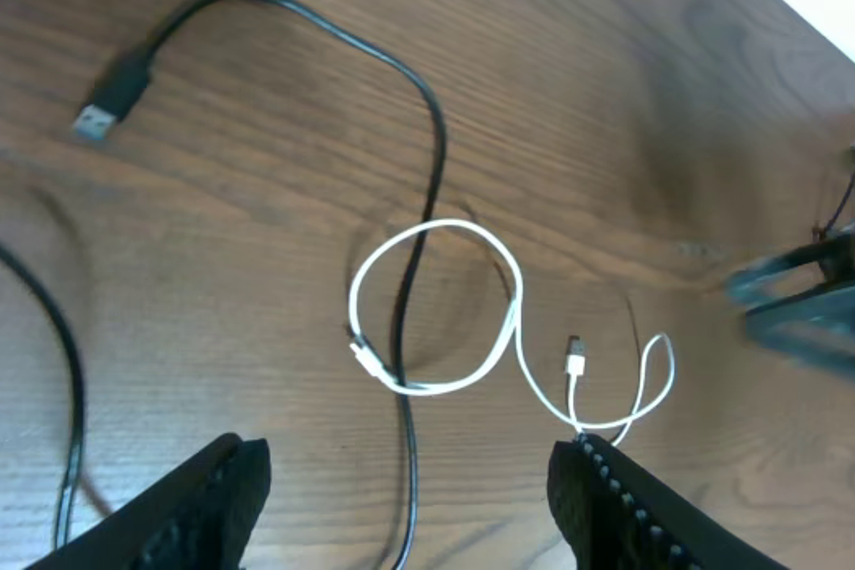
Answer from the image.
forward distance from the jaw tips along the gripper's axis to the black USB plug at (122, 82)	7in
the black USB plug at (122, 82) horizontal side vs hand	left
